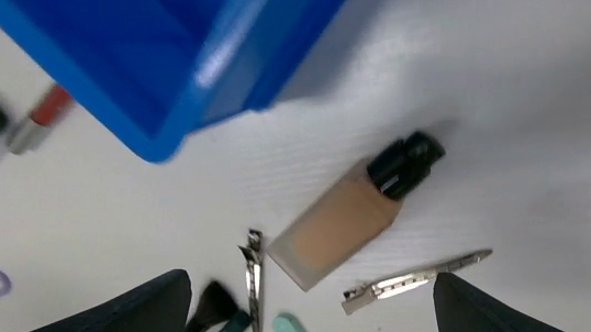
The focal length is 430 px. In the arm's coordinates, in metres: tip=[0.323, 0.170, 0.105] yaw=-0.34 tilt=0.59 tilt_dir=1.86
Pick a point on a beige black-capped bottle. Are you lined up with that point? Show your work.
Beige black-capped bottle: pixel (339, 223)
Going straight down, the gripper lands at: (360, 223)
Error right in the image ≈ -0.009 m
Error up in the image ≈ -0.001 m
Image right, in the arm's axes = (cos(yaw), sin(yaw)) = (cos(-0.34), sin(-0.34)) = (0.943, -0.333)
Image up, in the arm's axes = (-sin(yaw), cos(yaw)) = (0.333, 0.943)
Move = error right × image right + error up × image up = -0.009 × (0.943, -0.333) + (-0.001) × (0.333, 0.943) = (-0.009, 0.002) m
Goal = tip + move = (0.323, 0.170) + (-0.009, 0.002) = (0.314, 0.172) m
Distance to move = √((-0.009)² + 0.002²) = 0.009 m
Lined up (within 0.02 m)? 0.009 < 0.02, so yes
